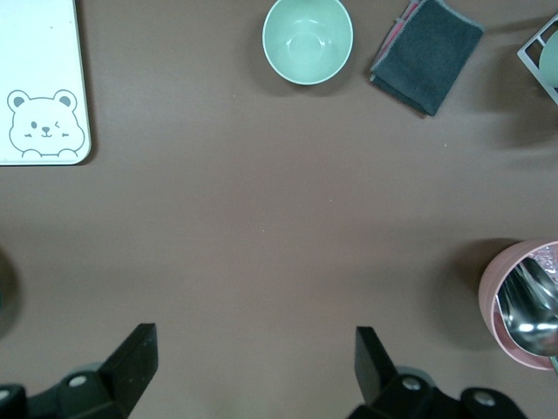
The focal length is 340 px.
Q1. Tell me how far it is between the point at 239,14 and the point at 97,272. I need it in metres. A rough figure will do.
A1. About 0.46 metres

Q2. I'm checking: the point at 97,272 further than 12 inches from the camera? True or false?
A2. True

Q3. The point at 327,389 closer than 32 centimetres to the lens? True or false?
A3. False

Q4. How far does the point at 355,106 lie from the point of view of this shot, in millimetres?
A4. About 507 millimetres

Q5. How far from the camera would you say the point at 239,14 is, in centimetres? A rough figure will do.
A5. About 48 centimetres

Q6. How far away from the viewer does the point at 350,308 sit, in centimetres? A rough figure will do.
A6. About 57 centimetres

